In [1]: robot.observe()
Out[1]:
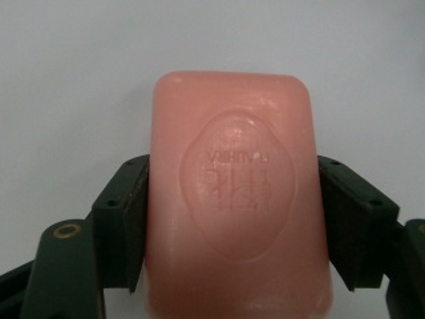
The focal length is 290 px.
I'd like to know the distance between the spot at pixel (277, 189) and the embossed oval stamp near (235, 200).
11 millimeters.

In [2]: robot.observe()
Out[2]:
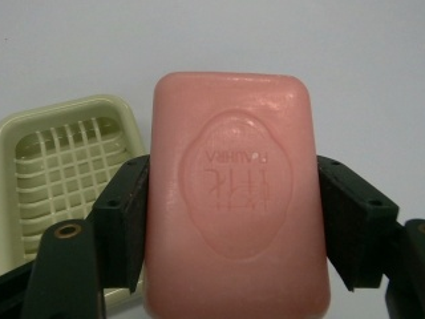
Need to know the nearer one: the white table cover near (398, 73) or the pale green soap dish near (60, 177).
The pale green soap dish.

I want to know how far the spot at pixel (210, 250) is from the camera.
68 millimeters.

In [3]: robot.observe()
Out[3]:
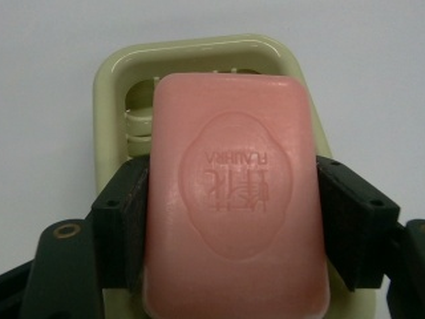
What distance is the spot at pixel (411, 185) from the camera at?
143 millimeters.

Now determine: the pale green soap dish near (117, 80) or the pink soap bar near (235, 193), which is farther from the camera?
The pale green soap dish.

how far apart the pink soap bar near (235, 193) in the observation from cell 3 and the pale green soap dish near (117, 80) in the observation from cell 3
74 millimeters.

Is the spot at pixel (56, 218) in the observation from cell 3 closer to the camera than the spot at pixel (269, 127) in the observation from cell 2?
No.

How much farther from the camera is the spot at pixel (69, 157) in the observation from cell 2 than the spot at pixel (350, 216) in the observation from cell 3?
106 millimeters.

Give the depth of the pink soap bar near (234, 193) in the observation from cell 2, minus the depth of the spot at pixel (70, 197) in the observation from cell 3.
-55 millimeters.

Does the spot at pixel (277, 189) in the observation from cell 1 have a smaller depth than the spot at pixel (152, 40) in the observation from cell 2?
Yes.

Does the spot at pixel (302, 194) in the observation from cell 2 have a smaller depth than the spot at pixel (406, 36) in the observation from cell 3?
Yes.

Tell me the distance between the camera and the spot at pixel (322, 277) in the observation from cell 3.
72 millimeters.

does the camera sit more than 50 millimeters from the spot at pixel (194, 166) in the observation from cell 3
Yes.

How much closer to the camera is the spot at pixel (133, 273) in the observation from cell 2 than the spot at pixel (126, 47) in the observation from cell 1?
55 millimeters.

